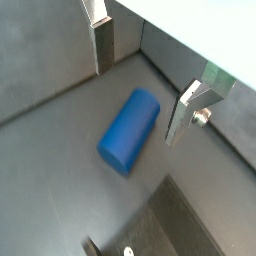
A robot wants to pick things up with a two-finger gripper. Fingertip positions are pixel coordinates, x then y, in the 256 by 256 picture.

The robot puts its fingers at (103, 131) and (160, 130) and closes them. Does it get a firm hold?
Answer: Yes

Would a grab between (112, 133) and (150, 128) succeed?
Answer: No

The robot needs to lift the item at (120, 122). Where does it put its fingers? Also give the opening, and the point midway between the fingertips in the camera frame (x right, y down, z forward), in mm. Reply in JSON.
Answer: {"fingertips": [[112, 119], [151, 147]], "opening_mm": 73, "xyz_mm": [10, 4, 246]}

